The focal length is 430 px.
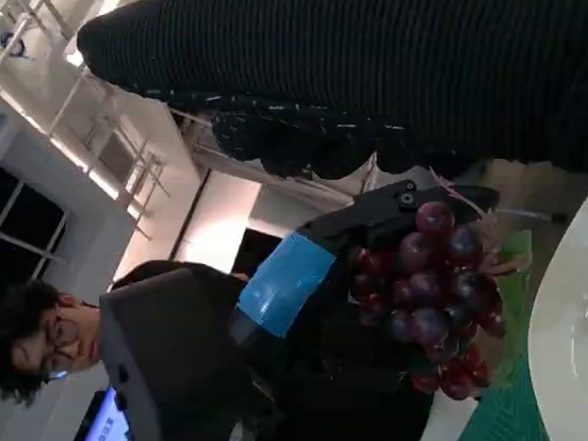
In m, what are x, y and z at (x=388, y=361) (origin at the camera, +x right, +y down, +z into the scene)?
(0.040, 0.060, 0.184)

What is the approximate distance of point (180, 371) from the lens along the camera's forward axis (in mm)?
133

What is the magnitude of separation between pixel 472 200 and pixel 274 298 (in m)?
0.094

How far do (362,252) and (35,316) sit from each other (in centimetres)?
80.3

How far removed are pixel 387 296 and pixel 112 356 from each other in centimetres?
10.9

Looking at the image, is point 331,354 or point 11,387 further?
point 11,387

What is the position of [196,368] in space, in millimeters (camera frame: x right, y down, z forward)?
(-31, 47, 136)

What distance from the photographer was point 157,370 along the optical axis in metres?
0.131

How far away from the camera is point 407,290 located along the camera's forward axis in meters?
0.174

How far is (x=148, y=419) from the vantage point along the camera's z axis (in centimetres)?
12.9

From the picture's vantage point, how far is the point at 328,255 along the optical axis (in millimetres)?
175

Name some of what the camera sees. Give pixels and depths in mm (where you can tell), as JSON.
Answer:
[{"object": "held grapes", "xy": [430, 293], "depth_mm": 168}, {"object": "person", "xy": [32, 337], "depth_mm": 777}, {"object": "plate", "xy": [585, 337]}, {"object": "glove", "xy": [394, 60]}]

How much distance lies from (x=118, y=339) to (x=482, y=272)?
13.8 cm

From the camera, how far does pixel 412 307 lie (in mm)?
174

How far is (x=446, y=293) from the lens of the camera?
6.70 inches

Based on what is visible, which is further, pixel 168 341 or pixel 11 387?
pixel 11 387

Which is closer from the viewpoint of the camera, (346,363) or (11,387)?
(346,363)

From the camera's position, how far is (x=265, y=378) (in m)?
0.166
